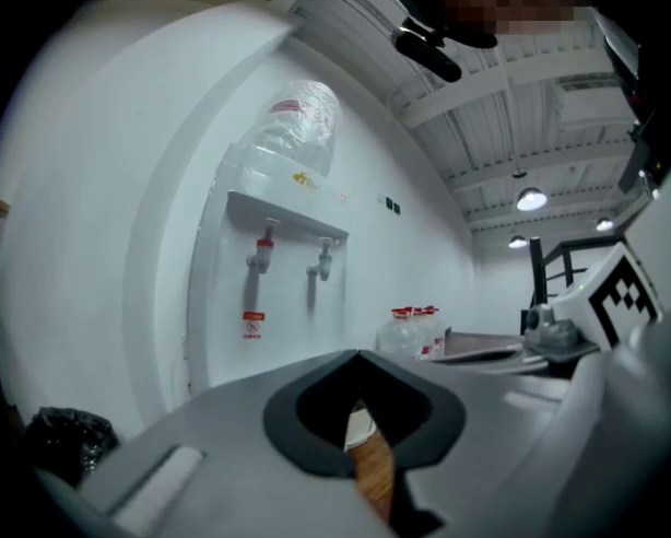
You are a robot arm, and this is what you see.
Tell me the distance from the viewpoint to the dispenser @ (279, 266). I need it in millimetres. Return JSON.
Answer:
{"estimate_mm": 277}
Estimate how far from the lens point (387, 248) is. I need it in millimetres. Return JSON.
Answer:
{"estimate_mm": 1187}
Guess how far point (398, 319) is from the lens. I need it in millimetres. Return JSON.
Answer:
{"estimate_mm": 936}
Quick one: depth of point (434, 245), in millimetres? Return JSON.
Answer:
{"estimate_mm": 1803}
Tell which is farther away: point (411, 348) or point (220, 366). Return JSON.
Answer:
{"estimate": "point (411, 348)"}
